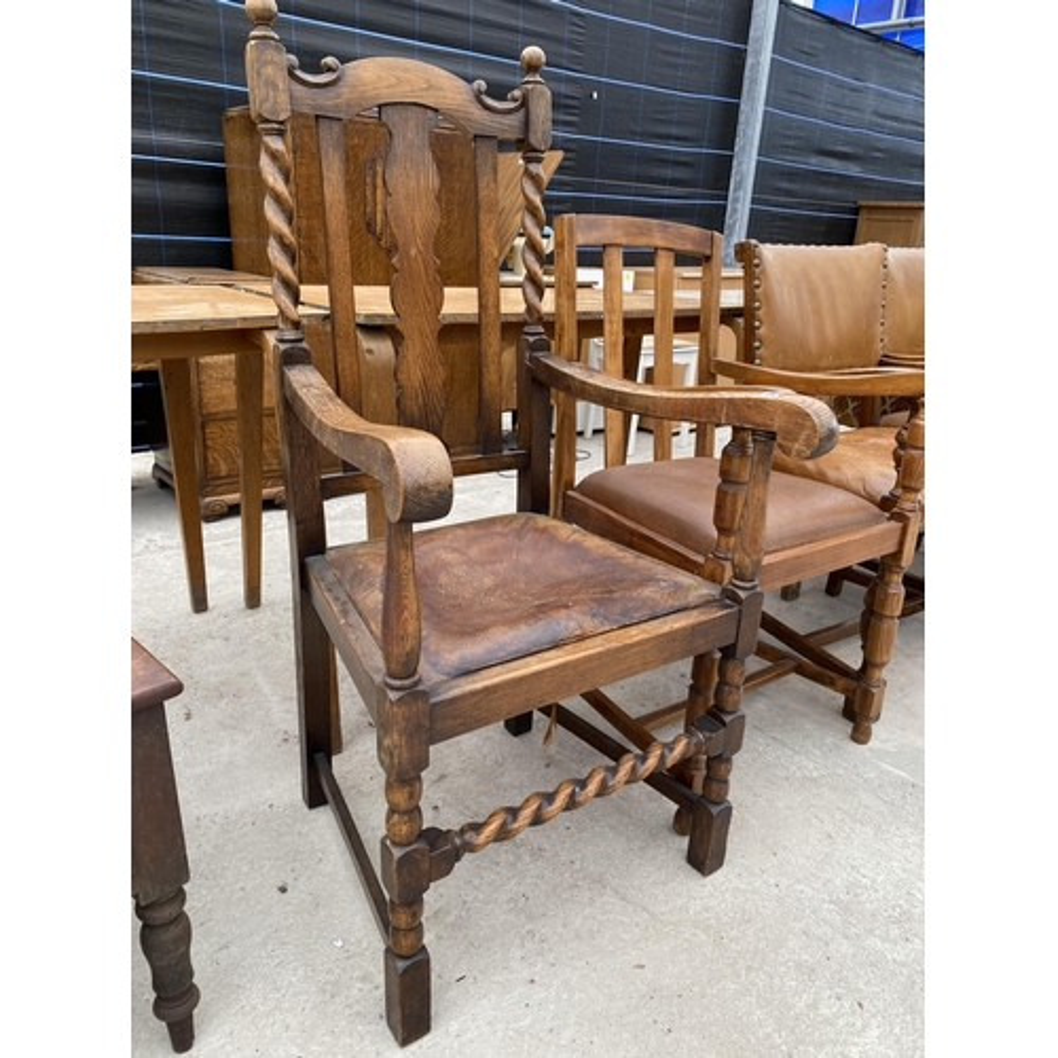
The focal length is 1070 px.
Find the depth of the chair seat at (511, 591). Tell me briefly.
Its depth is about 4 feet.
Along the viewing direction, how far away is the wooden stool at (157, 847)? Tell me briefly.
It's roughly 4 feet from the lens.
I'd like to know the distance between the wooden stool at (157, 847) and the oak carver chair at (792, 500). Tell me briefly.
Around 3 feet.
